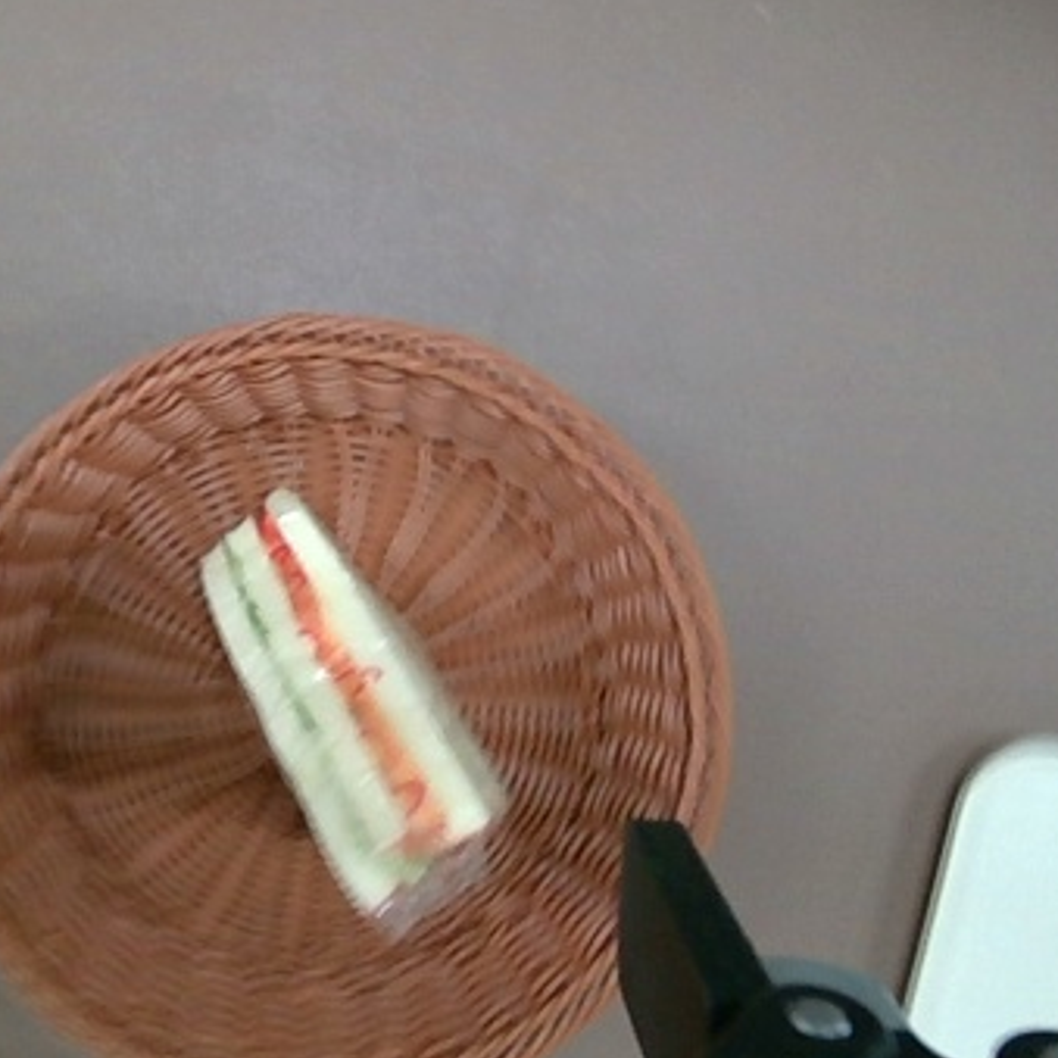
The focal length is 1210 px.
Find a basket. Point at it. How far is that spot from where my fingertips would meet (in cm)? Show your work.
Where the fingertips would meet: at (274, 838), depth ~ 16.3 cm
Basket: at (129, 862), depth ~ 47.2 cm
Forward = object depth - fingertip depth = 47.2 - 16.3 = 30.9 cm
Right of the fingertips ~ -8.0 cm
Down from the fingertips ~ 10.9 cm
Straight-line distance = sqrt(forward**2 + right**2 + down**2) = sqrt(30.9**2 + (-8.0)**2 + 10.9**2) = 33.7 cm
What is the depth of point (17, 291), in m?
0.47
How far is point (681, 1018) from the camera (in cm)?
11.8
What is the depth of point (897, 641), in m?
0.50
